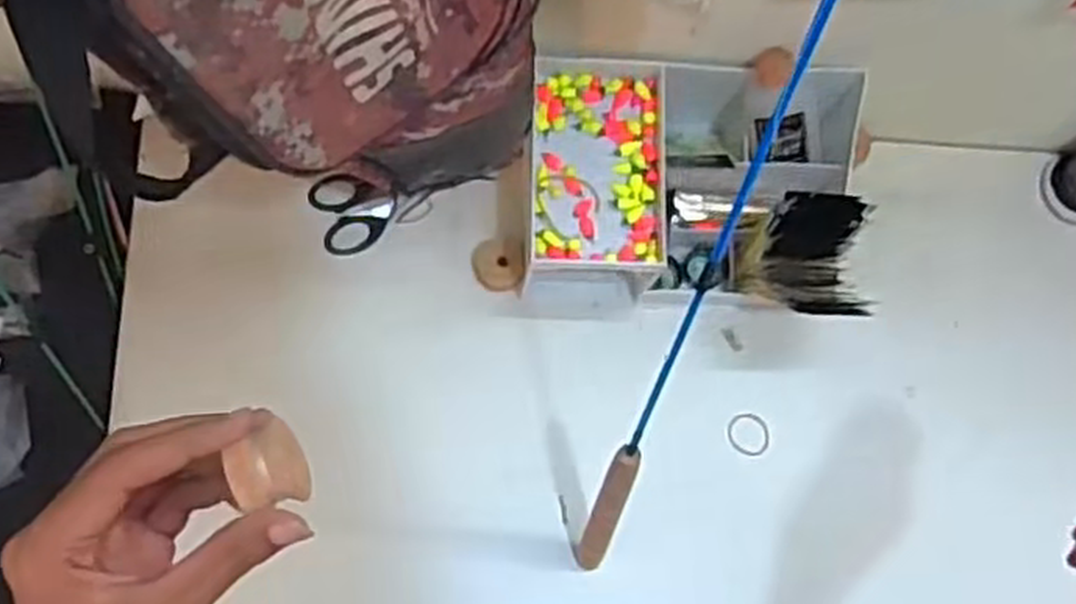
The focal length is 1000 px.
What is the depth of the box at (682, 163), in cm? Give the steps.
Endpoints: (525, 216), (866, 218)
True size ~ 24.2 cm
Size in pixels = sqrt((866 - 525)**2 + (218 - 216)**2) = 341 px
Depth = focal length * true size / size in pixels = 1000 * 24.2 / 341 = 71.0 cm
